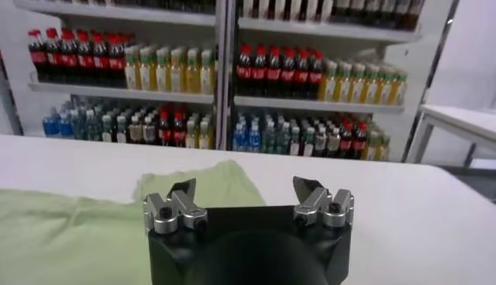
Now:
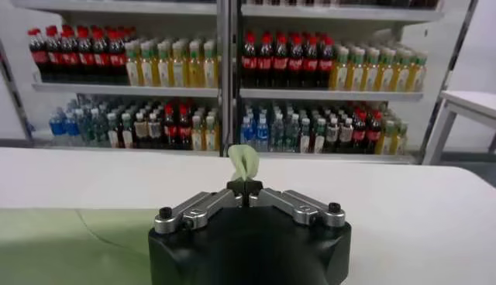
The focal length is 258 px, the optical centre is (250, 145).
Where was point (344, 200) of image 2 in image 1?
[333, 189]
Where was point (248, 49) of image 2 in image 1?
[243, 60]
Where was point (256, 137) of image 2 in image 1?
[248, 143]
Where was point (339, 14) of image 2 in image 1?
[328, 31]
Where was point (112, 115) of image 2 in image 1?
[107, 117]
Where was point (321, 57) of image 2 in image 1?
[311, 70]
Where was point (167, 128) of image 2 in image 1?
[162, 132]
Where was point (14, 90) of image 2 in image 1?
[9, 88]
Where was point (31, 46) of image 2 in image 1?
[30, 46]
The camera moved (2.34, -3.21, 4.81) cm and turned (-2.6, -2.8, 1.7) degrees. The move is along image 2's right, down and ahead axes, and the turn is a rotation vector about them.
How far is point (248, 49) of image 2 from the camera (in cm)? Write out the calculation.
Match in image 1: (243, 60)
Lens distortion: small
Without the rotation = (243, 60) rotated by (2.6, 2.8, -1.7) degrees = (253, 47)
Disparity in x = 253 − 248 = 5 px, too small to triangulate
Depth by eye ≈ 117.3 cm
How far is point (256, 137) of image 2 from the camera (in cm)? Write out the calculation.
Match in image 1: (248, 143)
Lens distortion: small
Without the rotation = (248, 143) rotated by (2.6, 2.8, -1.7) degrees = (260, 131)
Disparity in y = 131 − 137 = -6 px, too small to triangulate
Depth by eye ≈ 132.5 cm
